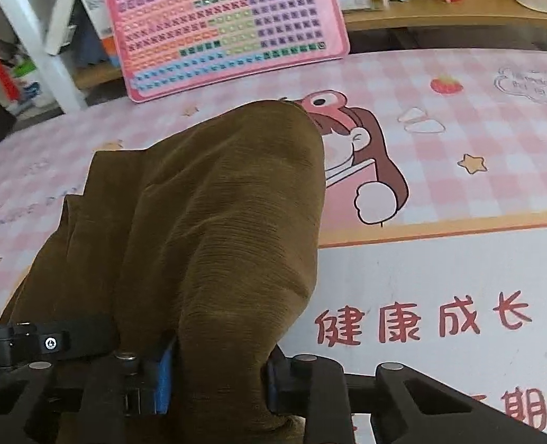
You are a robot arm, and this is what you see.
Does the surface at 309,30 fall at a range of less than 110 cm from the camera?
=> Yes.
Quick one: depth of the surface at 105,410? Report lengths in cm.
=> 6.3
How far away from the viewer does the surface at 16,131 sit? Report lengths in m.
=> 0.644
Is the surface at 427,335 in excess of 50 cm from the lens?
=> No.
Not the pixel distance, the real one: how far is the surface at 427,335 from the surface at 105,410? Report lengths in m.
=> 0.196
